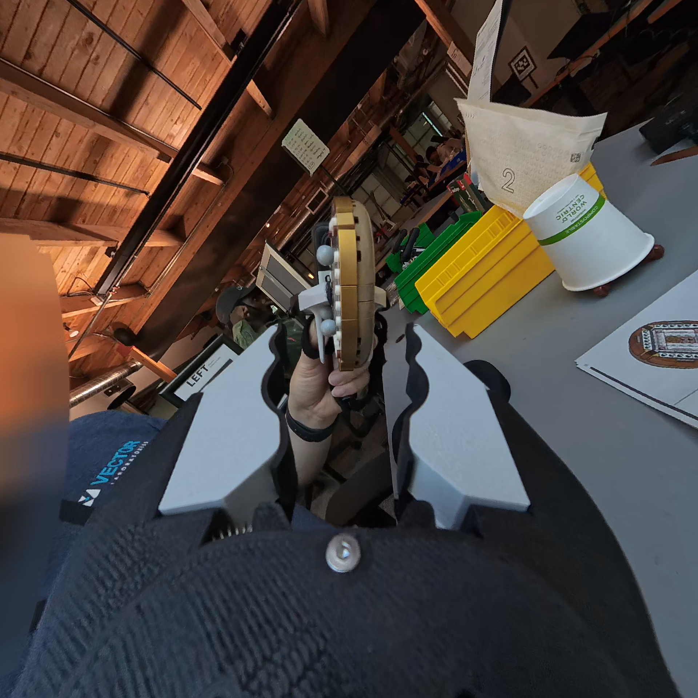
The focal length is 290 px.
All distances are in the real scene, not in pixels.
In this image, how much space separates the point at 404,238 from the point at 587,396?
4.943 feet

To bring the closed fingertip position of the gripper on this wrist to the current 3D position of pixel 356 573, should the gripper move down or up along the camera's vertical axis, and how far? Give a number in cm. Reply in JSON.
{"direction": "down", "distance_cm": 5.0}

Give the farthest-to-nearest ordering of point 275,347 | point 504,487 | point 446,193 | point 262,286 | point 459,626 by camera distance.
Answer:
point 446,193
point 262,286
point 275,347
point 504,487
point 459,626

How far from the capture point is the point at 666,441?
0.674ft

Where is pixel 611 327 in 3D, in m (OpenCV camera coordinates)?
(0.275, -0.023, 0.307)

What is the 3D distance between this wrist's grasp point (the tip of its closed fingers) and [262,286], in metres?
0.82

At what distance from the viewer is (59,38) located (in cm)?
207.2

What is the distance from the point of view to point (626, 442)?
22.3cm

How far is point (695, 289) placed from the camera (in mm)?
265

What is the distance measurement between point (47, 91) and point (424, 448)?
355.4 cm

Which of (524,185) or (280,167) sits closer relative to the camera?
(524,185)

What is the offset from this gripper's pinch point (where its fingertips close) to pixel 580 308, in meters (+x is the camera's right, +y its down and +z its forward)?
(0.286, -0.037, 0.208)

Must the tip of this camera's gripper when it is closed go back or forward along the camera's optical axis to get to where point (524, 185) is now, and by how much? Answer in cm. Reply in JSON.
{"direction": "forward", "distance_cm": 33.1}

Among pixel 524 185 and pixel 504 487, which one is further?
pixel 524 185

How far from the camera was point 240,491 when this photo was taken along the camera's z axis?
0.06 m

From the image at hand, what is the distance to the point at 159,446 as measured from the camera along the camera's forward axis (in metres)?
0.07

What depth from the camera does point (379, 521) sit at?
1.762ft

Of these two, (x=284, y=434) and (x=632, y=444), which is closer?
(x=284, y=434)

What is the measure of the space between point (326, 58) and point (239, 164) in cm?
191.8

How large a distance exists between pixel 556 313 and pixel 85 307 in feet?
17.79

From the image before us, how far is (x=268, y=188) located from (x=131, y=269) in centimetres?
267.1

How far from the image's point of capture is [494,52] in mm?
802

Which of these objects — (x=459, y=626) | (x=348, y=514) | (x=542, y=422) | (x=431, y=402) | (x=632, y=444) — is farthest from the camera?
(x=348, y=514)

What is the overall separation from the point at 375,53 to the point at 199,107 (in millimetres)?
2570

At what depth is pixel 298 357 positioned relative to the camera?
122.4cm

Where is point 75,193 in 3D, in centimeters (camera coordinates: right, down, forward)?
(-284.7, -162.3, 305.2)

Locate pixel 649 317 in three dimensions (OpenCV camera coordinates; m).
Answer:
(0.288, -0.030, 0.280)
